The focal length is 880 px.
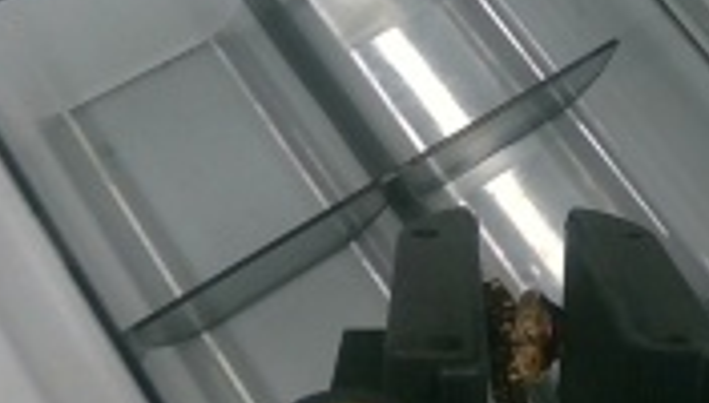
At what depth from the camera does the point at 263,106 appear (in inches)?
8.18

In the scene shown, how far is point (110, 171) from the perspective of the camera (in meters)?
0.200

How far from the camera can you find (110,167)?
20.0 cm

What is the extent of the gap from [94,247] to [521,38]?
0.113 meters

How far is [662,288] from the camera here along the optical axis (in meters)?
0.082

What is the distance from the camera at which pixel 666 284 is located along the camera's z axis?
0.271ft

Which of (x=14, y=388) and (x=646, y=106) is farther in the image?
(x=646, y=106)

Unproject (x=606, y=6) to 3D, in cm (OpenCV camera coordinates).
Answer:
(5.7, -4.4, 19.3)

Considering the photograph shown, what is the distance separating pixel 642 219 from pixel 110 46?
0.413 ft

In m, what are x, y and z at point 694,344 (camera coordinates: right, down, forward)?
(0.029, 0.012, 0.071)

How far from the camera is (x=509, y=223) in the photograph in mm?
200

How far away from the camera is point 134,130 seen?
204 mm

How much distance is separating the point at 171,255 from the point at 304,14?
6.8 centimetres

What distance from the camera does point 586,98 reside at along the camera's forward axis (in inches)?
8.28

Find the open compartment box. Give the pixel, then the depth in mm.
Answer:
(183,82), 209 mm

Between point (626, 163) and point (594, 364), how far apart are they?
133 mm
